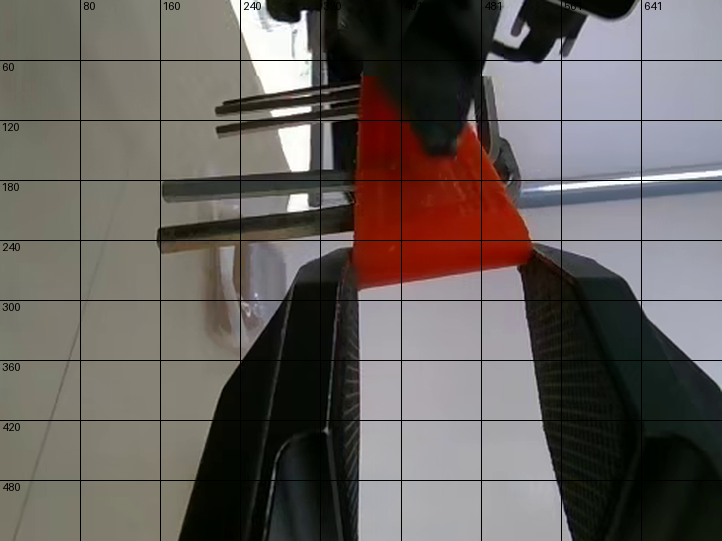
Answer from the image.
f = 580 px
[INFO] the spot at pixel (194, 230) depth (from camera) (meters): 0.119
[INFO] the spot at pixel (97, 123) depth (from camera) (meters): 0.387
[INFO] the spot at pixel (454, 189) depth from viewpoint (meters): 0.100
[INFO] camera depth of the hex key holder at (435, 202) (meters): 0.099
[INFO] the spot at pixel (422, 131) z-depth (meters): 0.101
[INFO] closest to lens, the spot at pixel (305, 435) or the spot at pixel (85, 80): spot at pixel (305, 435)
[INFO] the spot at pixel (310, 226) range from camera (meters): 0.118
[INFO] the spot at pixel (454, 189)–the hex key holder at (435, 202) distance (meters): 0.004
